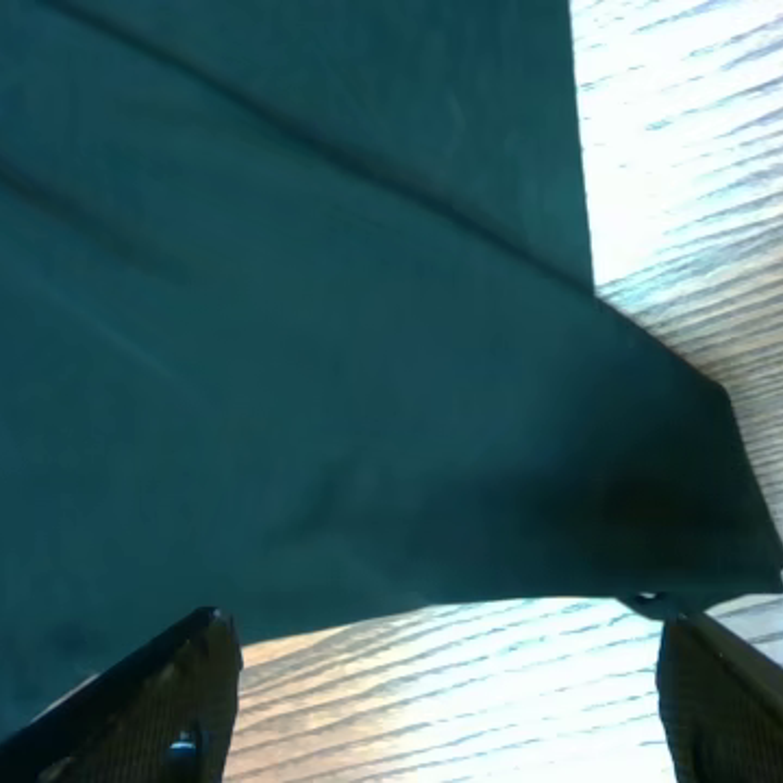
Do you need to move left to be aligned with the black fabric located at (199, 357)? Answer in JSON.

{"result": true}

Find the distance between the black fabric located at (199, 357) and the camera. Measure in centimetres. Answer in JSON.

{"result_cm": 26}

